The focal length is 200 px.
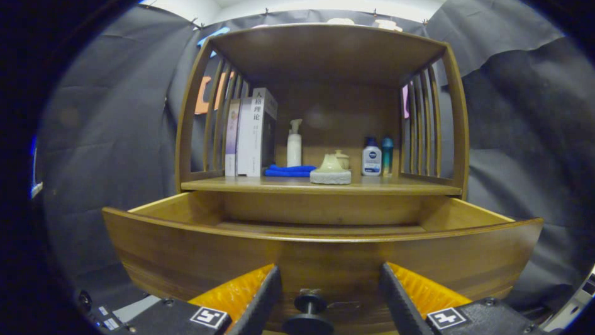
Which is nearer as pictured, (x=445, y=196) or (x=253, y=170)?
(x=445, y=196)

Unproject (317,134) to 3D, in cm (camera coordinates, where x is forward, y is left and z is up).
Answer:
(66.5, -6.3, 12.6)

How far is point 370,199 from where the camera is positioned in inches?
17.07

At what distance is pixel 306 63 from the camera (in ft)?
1.713

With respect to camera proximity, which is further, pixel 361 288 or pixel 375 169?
pixel 375 169

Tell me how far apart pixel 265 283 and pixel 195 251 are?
80mm

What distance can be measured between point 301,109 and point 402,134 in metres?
0.352

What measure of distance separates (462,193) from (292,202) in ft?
1.197

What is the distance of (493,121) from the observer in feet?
1.900

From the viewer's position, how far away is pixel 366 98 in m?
0.642

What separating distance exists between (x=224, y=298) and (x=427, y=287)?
0.122m

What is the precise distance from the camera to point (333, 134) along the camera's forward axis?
2.163ft

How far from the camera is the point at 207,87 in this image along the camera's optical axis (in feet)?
3.362

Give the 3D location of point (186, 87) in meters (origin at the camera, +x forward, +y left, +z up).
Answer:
(0.336, 0.236, 0.190)

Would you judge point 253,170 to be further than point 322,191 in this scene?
Yes

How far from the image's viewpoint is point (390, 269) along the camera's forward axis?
0.115 metres

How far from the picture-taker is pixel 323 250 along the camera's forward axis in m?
0.134
